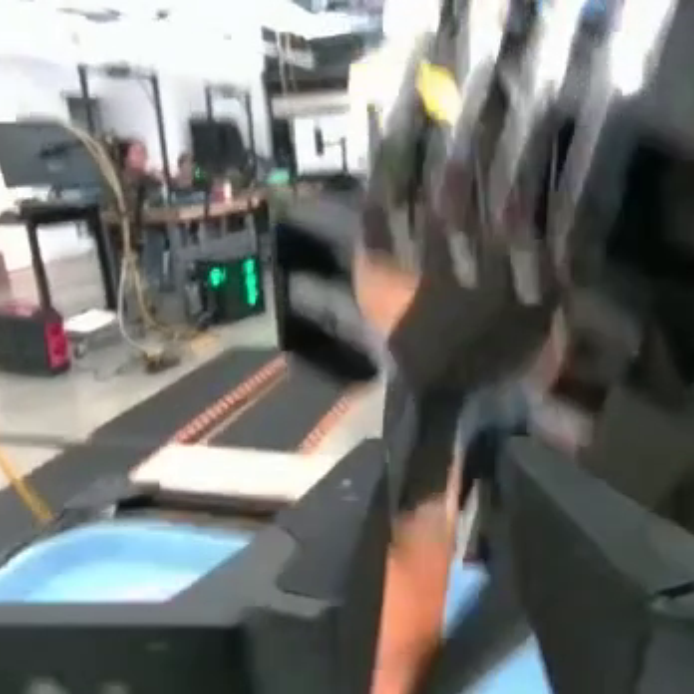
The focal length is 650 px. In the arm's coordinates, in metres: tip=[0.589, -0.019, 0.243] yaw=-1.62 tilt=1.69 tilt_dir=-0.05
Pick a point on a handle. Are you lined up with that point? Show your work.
Handle: at (415, 579)
Going straight down, the gripper lands at: (450, 554)
Gap right in the image ≈ -0.006 m
Gap up in the image ≈ -0.002 m
Image right, in the arm's axes = (cos(yaw), sin(yaw)) = (cos(-1.62), sin(-1.62)) = (-0.049, -0.999)
Image up, in the arm's axes = (-sin(yaw), cos(yaw)) = (0.999, -0.049)
Move = gap right * image right + gap up * image up = -0.006 * (-0.049, -0.999) + (-0.002) * (0.999, -0.049) = (-0.002, 0.006) m
New position = tip + move = (0.589, -0.019) + (-0.002, 0.006) = (0.587, -0.013) m
Length of the move = sqrt((-0.002)^2 + 0.006^2) = 0.006 m
Lined up (within 0.02 m)? 0.006 < 0.02, so yes
